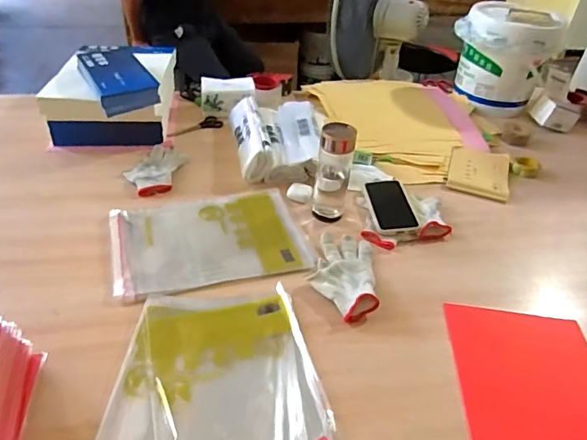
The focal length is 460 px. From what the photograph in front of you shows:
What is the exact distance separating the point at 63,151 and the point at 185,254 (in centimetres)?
45.8

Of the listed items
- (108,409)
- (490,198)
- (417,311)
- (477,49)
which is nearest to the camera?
(108,409)

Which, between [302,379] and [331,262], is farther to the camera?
[331,262]

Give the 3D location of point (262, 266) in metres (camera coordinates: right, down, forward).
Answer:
(-0.054, 0.080, 0.789)

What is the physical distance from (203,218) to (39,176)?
15.07 inches

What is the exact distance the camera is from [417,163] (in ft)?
3.58

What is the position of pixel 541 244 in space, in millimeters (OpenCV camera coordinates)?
(475, 48, 904)

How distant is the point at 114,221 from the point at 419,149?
726 mm

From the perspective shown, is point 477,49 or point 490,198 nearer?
point 490,198

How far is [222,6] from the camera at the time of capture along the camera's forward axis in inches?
91.31

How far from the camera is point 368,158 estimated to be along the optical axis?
1037 millimetres

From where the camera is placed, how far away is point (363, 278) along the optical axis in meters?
0.77

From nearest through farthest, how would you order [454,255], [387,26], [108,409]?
[108,409] → [454,255] → [387,26]

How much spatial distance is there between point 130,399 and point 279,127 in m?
0.71

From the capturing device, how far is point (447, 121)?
1.22 metres

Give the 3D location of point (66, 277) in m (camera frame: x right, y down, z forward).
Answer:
(-0.372, 0.095, 0.731)

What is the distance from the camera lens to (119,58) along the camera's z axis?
1075mm

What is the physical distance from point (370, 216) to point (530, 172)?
0.43 meters

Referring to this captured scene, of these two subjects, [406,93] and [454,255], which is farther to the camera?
[406,93]

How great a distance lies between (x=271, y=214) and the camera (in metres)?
0.88

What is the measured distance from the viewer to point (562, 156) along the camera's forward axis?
1.18 metres

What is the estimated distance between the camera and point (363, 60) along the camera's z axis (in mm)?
1506

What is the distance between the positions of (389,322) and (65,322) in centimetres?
48.8
